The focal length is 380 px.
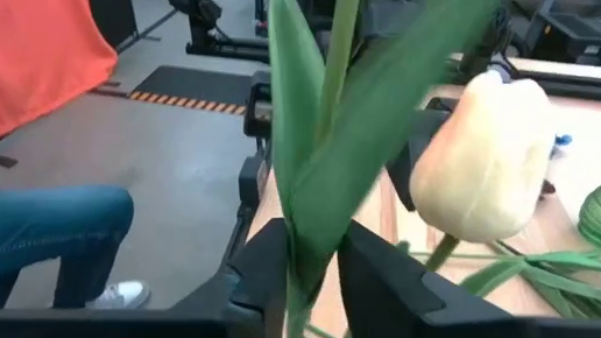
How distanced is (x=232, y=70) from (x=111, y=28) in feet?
3.205

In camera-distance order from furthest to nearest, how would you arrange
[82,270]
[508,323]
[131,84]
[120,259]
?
[131,84] → [120,259] → [82,270] → [508,323]

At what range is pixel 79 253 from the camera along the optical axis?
82.2 cm

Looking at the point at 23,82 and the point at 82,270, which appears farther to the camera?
the point at 23,82

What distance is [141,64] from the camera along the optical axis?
2.692 m

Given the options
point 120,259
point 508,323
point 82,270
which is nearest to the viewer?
point 508,323

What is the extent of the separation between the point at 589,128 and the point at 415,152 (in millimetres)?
635

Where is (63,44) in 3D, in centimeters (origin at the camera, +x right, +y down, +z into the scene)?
(-142.4, -74.5, 215.9)

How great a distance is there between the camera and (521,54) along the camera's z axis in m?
2.446

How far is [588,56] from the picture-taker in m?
2.096

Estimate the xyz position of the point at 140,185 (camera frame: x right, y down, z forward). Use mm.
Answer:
(-745, 78, 1707)

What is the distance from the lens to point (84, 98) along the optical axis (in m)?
2.276

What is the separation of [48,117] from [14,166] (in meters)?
0.448

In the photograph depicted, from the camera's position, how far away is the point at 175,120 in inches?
84.43

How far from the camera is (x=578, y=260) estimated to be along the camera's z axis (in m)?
0.444

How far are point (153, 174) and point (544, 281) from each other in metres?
1.668

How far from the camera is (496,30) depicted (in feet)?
2.441

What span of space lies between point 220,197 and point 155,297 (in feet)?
1.749

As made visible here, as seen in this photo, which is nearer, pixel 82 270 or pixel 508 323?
pixel 508 323

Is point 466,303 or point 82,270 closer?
point 466,303

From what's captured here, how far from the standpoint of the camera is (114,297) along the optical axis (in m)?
1.151

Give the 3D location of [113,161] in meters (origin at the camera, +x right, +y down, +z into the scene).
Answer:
(-0.936, -0.038, 1.826)

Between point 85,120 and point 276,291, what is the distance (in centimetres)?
238.4
